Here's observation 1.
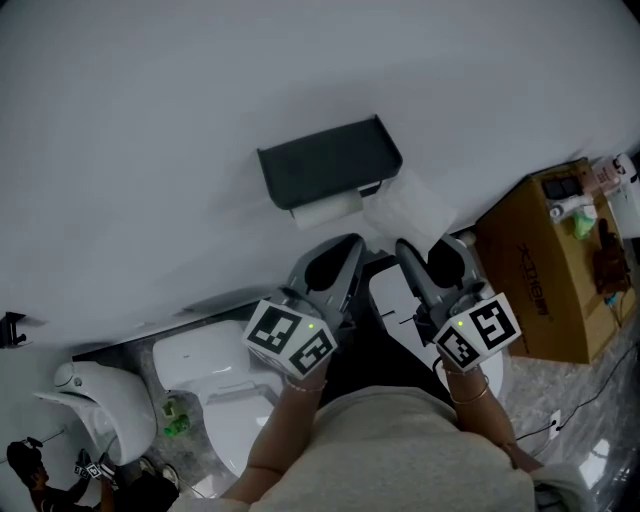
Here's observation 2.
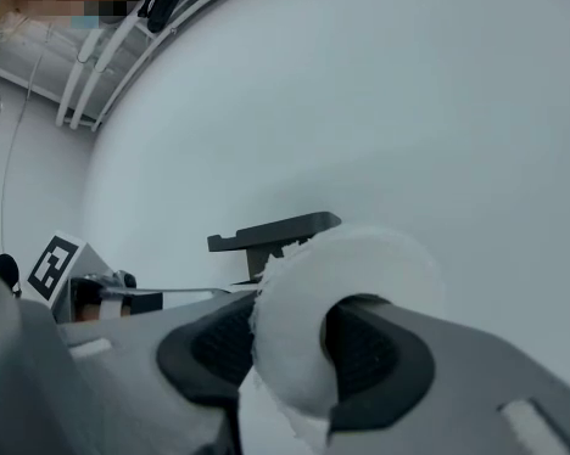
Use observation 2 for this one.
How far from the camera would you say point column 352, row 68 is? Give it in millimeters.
274 mm
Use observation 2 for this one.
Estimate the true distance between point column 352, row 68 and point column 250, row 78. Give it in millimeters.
271 mm
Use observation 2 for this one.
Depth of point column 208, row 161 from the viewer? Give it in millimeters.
412 mm
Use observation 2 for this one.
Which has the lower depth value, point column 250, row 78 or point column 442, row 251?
Point column 442, row 251
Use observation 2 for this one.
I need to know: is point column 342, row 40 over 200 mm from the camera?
Yep
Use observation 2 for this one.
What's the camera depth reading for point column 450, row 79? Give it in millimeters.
191 mm
